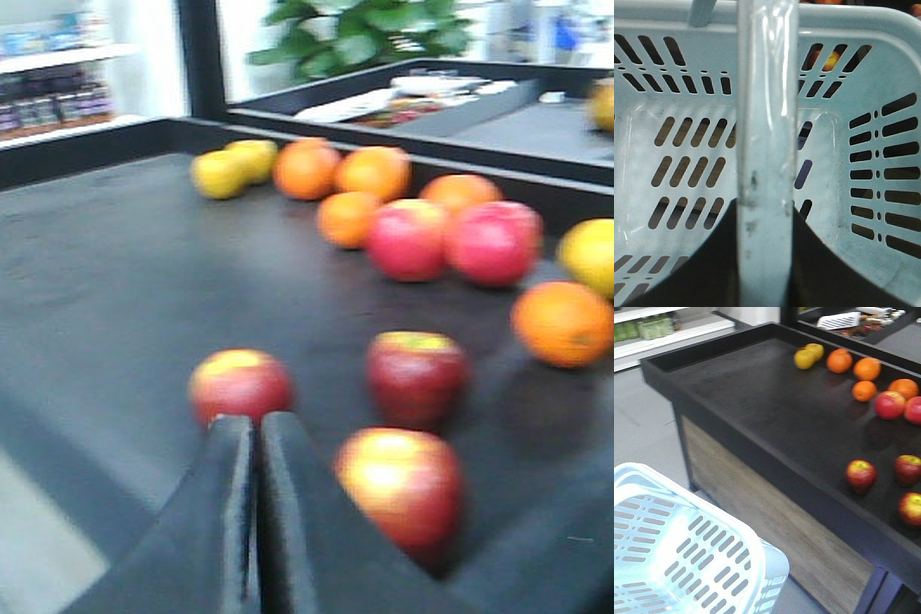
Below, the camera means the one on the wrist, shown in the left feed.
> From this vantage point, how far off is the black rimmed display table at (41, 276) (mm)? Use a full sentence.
The depth of the black rimmed display table at (41, 276) is 927mm.
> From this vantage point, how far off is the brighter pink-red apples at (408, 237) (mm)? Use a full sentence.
The depth of the brighter pink-red apples at (408, 237) is 831mm.
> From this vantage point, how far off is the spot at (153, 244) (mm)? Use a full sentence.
The depth of the spot at (153, 244) is 1024mm.
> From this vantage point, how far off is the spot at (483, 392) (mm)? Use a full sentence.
The depth of the spot at (483, 392) is 654mm.
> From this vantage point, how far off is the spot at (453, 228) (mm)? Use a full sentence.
The depth of the spot at (453, 228) is 846mm.
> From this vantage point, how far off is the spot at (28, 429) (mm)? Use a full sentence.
The depth of the spot at (28, 429) is 542mm.
